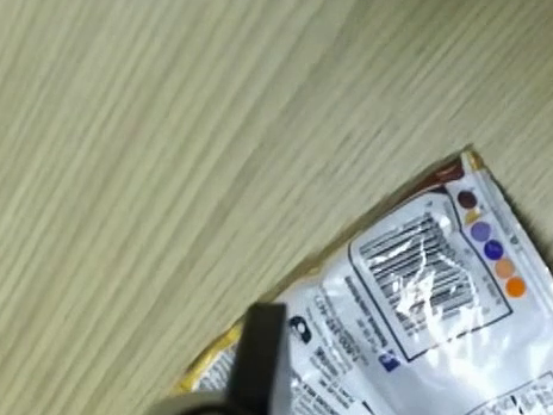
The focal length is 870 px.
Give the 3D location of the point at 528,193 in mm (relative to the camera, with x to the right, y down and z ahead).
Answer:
(74, -4, 251)

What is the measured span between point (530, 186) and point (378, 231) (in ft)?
0.157

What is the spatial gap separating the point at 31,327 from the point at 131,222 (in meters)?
0.061

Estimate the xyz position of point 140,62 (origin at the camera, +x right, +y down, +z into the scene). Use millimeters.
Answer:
(-41, -44, 275)

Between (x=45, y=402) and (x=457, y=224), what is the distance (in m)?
0.170

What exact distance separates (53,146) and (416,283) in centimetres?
12.6

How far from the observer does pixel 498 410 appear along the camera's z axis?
0.882 feet

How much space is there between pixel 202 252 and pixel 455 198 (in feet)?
0.284

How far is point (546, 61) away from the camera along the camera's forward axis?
0.238 m

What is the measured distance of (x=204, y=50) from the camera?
268mm

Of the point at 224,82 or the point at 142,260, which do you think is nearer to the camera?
the point at 224,82

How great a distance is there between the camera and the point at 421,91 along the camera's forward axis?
25.2 centimetres

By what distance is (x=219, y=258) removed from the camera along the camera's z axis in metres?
0.289

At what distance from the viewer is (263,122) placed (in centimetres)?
27.0

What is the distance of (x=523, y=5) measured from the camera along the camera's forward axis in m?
0.236

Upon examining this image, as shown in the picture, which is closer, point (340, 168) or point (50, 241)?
point (340, 168)

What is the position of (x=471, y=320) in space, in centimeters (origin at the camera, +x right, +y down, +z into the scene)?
(6.0, 3.5, 26.4)

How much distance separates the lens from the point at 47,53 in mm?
284

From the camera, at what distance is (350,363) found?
0.916 ft

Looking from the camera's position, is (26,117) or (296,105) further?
(26,117)

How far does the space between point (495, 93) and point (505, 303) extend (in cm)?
6.3
